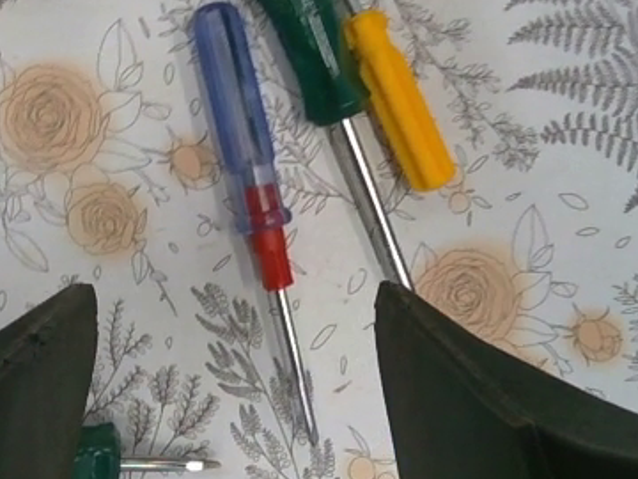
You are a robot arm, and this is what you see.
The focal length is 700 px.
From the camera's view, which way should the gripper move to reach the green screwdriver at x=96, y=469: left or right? left
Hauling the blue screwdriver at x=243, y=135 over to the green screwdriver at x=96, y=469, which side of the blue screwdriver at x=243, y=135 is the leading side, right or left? left
